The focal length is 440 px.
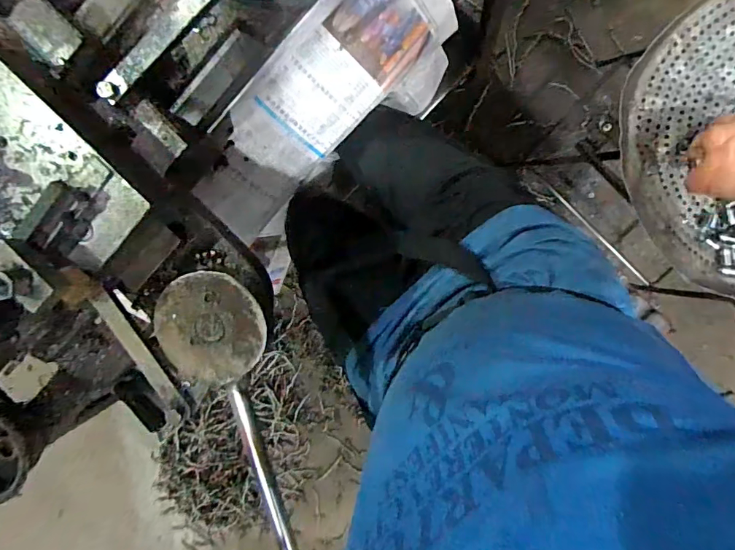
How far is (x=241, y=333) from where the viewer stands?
1.307ft

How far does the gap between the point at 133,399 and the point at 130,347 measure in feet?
1.115

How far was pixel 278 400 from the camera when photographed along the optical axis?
1.376 m

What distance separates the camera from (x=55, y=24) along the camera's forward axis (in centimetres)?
41.9

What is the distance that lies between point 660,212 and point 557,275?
170mm

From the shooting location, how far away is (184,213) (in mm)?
417

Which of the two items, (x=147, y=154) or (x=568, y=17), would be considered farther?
(x=568, y=17)

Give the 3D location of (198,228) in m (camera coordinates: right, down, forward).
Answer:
(-0.152, -0.044, 0.418)

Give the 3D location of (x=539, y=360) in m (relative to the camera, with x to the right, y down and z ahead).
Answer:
(0.117, 0.058, 0.294)

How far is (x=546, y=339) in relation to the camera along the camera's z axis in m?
0.325

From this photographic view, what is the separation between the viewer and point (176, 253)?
41.0 cm

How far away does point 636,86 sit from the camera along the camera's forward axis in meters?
0.485

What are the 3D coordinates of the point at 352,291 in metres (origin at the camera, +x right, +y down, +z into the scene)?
(-0.017, 0.021, 0.589)

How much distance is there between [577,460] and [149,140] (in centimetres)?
41.6

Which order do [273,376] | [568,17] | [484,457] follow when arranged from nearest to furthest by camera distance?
[484,457] → [568,17] → [273,376]

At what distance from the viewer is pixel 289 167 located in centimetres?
52.5

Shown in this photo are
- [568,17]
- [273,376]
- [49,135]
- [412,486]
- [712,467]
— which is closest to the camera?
[712,467]

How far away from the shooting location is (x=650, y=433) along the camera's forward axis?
0.206 metres

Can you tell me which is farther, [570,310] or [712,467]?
[570,310]

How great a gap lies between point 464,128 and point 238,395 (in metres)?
0.974

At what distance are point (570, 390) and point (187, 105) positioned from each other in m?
0.398

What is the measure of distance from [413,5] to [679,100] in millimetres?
335

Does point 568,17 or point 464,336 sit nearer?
point 464,336
